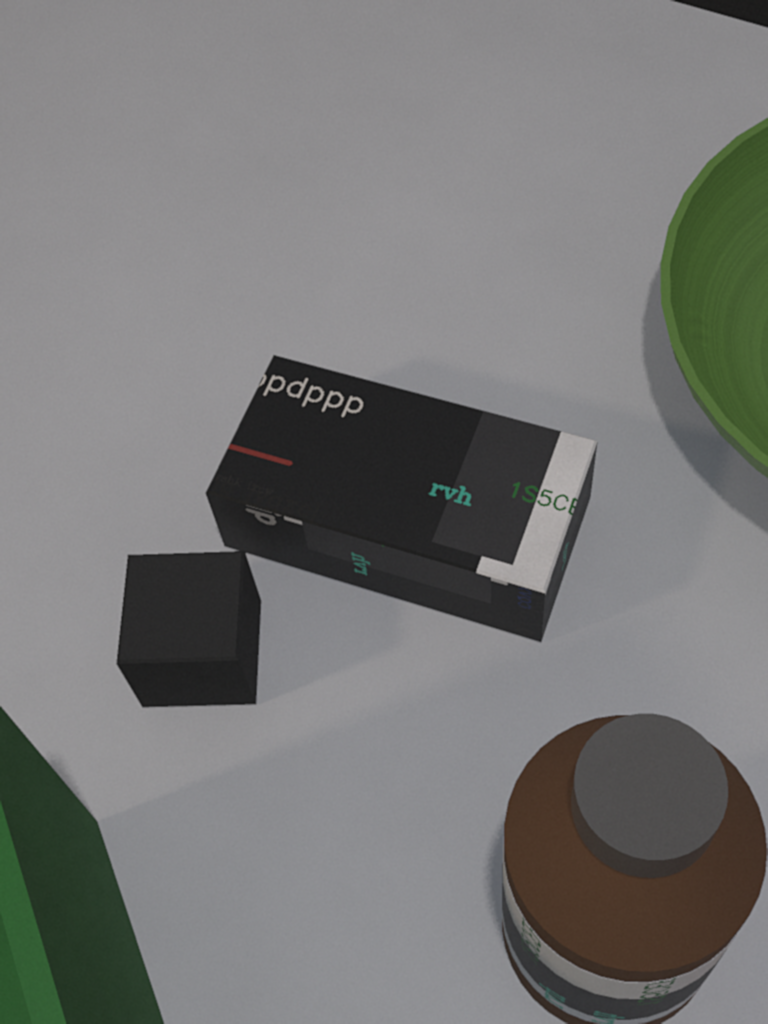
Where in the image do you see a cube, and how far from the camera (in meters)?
[190, 629], 0.385 meters

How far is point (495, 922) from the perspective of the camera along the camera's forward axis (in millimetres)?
373

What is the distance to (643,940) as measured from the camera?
28.3cm

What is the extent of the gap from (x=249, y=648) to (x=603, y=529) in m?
0.118

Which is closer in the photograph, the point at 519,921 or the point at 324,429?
the point at 519,921

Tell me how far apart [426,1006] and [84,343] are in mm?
254

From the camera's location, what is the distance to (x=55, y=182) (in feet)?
1.712

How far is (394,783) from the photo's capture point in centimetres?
39.5

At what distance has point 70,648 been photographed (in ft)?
1.390

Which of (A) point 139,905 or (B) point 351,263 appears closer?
(A) point 139,905

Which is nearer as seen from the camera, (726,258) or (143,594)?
(143,594)

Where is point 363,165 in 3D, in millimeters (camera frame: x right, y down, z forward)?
(-8, -131, 515)

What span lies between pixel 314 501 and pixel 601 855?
16.2cm

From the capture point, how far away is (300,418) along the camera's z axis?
0.418m

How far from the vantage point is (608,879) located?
0.278m

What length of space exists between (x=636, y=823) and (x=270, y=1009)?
14.7 cm

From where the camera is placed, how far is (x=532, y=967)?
0.333 meters

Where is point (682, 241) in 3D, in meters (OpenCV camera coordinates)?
(0.096, -0.087, 0.440)
